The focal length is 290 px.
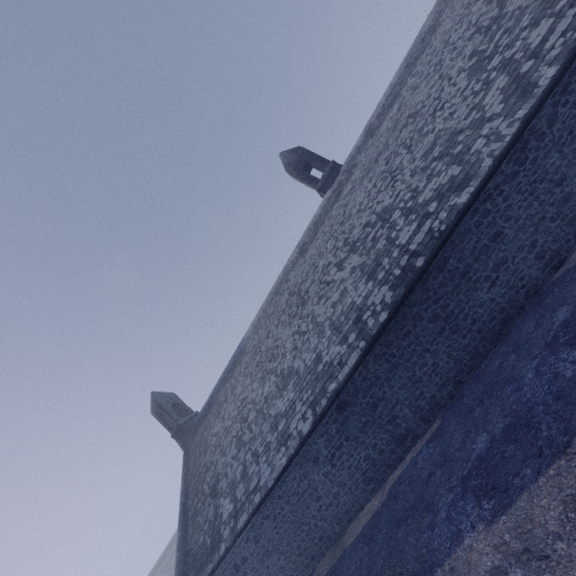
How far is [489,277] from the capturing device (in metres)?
8.23

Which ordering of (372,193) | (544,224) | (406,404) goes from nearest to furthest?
1. (544,224)
2. (406,404)
3. (372,193)

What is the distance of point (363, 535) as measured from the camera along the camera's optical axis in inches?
333

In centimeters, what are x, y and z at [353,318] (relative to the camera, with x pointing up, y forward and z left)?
(-109, 1041, -236)

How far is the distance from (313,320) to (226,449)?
27.3ft

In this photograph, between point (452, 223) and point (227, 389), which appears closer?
point (452, 223)

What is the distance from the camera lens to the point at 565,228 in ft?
24.9

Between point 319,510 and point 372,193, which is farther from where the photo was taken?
point 372,193

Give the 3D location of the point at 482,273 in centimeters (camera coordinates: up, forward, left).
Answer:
(43, 828, -560)

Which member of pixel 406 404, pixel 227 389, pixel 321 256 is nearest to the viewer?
pixel 406 404

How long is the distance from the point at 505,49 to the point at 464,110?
1.97 m

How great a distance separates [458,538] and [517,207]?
7950 millimetres

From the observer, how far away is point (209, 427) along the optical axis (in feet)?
57.6

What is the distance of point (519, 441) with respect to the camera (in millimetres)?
5102

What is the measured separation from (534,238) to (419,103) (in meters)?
8.04

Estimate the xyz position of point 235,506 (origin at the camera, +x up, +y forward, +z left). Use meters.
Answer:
(-9.19, 12.13, 2.22)

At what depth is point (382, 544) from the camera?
23.5 feet

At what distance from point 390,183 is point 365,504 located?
39.0ft

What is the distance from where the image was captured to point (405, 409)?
913cm

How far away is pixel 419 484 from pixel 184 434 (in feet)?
54.4

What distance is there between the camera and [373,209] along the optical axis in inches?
475

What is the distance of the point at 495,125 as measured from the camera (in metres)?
8.41

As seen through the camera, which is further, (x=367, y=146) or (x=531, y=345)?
(x=367, y=146)
